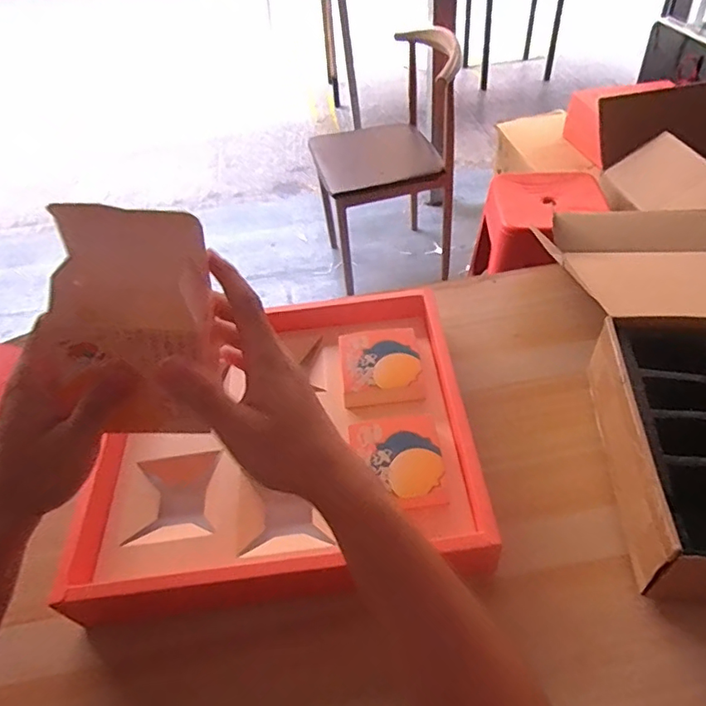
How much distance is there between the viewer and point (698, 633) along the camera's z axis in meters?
0.41

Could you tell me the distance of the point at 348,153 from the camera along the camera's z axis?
71.37 inches

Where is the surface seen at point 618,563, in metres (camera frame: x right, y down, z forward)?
(0.233, 0.185, 0.451)

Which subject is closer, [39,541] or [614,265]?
[39,541]

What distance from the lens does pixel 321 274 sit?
206.9 cm

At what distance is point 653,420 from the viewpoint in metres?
0.47

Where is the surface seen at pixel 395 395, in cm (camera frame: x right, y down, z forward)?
(4.6, 4.5, 56.5)

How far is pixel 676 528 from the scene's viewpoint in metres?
0.39

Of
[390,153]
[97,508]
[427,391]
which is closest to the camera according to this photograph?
[97,508]

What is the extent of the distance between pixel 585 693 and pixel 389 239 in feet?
5.98

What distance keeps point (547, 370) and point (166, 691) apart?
1.637ft

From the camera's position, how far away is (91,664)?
443mm

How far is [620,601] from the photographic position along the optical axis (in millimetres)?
431

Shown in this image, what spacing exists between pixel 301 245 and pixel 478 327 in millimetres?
1622

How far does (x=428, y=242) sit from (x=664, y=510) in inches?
71.38

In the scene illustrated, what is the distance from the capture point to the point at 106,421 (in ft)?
1.14

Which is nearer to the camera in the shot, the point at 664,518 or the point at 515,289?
the point at 664,518

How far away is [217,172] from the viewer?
106.35 inches

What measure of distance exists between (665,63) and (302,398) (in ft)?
7.45

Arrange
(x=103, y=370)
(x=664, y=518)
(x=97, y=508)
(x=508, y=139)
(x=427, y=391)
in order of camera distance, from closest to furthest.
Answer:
(x=103, y=370)
(x=664, y=518)
(x=97, y=508)
(x=427, y=391)
(x=508, y=139)

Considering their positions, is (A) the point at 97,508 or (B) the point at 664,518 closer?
(B) the point at 664,518

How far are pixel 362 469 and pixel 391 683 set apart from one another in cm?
17.6

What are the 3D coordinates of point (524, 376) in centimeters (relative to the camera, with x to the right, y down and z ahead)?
(20.4, 2.8, 62.1)
